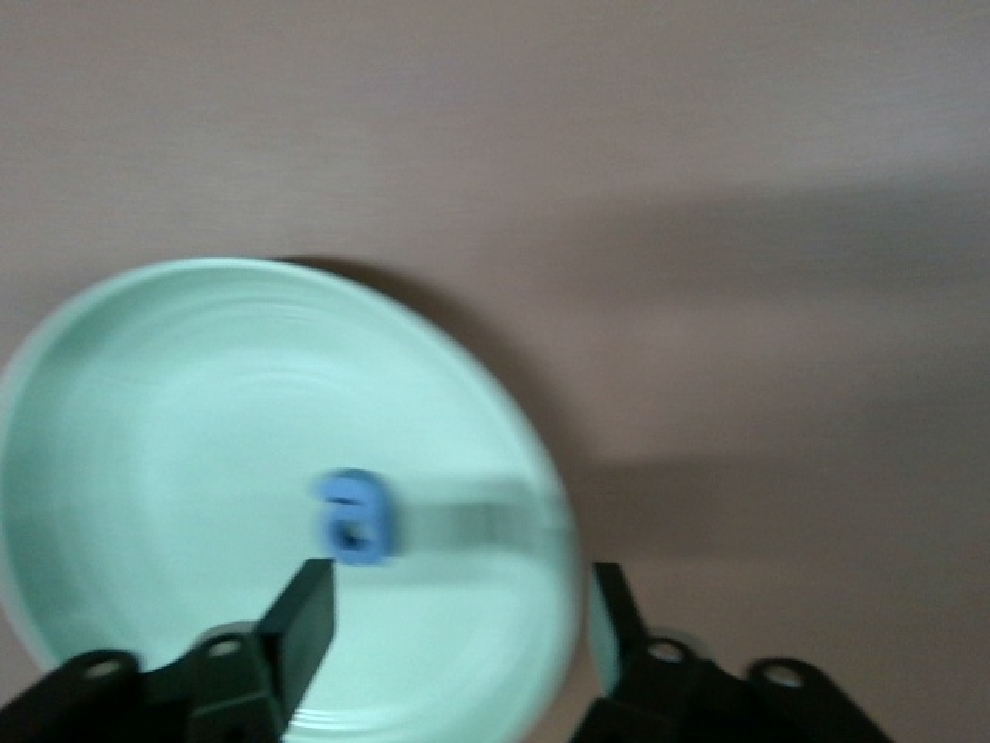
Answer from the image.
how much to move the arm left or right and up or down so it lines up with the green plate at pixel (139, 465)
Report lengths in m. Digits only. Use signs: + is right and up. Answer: [-0.122, 0.026]
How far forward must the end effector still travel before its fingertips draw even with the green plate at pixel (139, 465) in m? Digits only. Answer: 0.056
